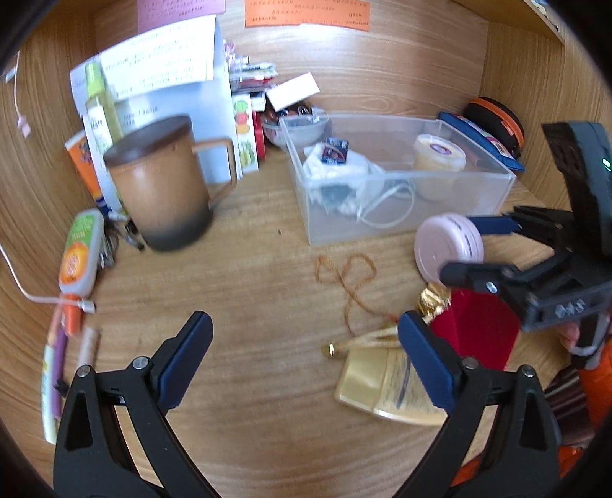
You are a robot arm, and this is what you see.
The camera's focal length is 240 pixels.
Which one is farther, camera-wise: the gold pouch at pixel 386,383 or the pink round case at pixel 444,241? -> Probably the pink round case.
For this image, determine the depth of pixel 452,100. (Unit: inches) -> Around 15.0 in.
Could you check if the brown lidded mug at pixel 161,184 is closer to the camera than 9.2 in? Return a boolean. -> true
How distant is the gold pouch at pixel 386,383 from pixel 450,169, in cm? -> Somewhere around 22.6 cm.
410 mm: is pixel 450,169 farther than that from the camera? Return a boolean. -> false
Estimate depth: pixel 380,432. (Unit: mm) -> Depth: 111 mm.
